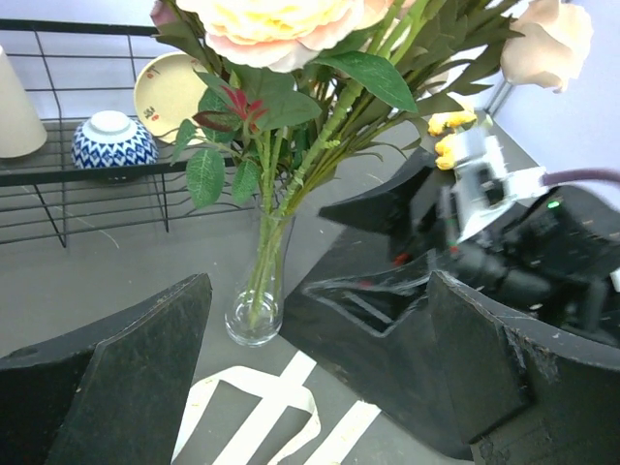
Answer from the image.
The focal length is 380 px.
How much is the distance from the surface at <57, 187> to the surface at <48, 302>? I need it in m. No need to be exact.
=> about 0.18 m
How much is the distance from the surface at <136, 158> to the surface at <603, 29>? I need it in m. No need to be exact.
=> about 0.92 m
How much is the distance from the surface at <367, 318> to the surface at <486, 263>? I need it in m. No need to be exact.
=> about 0.11 m
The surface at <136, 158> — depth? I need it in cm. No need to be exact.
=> about 53 cm
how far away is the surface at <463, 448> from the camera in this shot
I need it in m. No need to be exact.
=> about 0.42 m
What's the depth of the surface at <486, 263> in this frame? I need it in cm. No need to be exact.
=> about 30 cm
